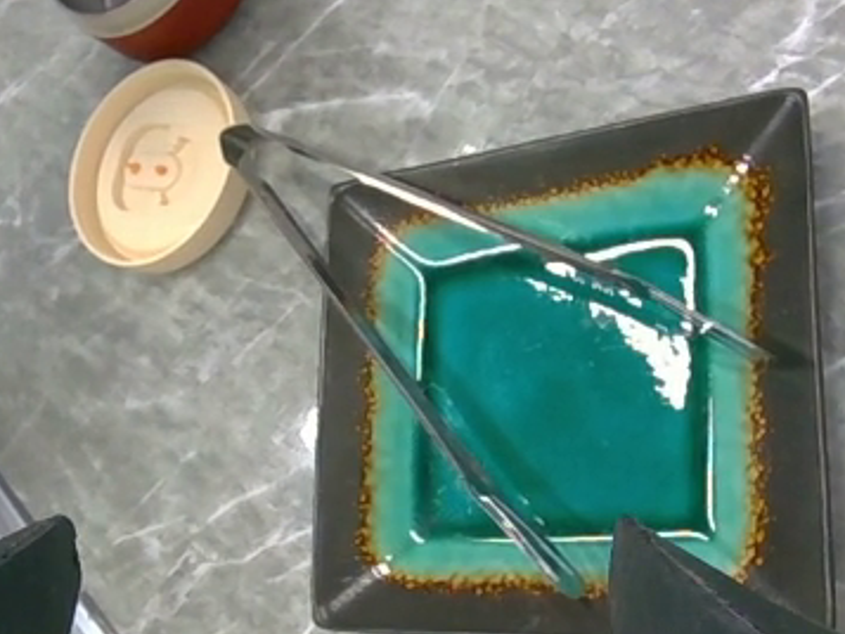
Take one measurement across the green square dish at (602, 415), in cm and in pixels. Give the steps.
Physical span ≈ 20.4 cm
Edge pixels: (322, 385), (818, 360)
Span in pixels = √((818 - 322)² + (385 - 360)²) = 497 px
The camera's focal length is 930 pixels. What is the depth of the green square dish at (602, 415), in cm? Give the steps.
Depth = focal length × physical span / span in pixels = 930 × 20.4 / 497 = 38.2 cm
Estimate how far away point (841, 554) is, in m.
0.33
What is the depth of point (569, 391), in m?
0.38
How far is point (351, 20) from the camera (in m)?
0.48
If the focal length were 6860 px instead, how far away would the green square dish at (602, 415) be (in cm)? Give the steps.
Depth = focal length × physical span / span in pixels = 6860 × 20.4 / 497 = 281.6 cm
